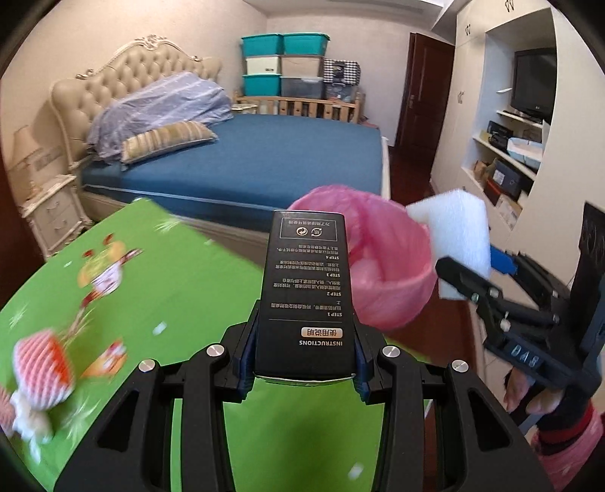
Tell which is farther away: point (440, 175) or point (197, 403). Point (440, 175).
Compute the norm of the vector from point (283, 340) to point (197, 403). 4.3 cm.
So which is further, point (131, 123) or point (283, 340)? Point (131, 123).
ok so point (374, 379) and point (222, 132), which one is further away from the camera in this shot Point (222, 132).
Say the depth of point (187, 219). 89.0 cm.
